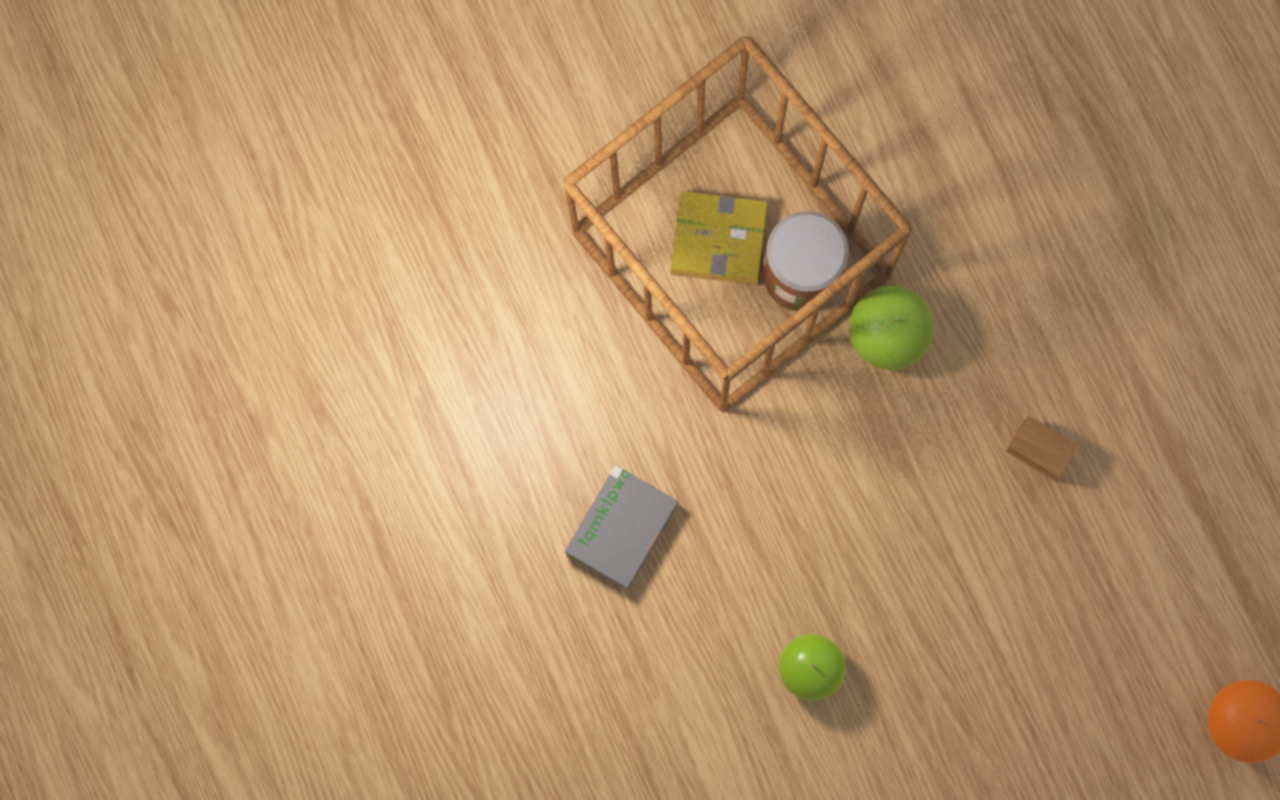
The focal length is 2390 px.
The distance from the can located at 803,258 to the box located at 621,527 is 0.30 m.
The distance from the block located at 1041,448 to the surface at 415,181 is 0.64 m.
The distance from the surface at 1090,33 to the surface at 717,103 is 0.37 m.
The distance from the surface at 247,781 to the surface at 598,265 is 0.58 m.
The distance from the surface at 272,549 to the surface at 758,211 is 0.56 m.
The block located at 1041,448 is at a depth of 2.21 m.
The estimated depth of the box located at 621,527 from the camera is 2.21 m.
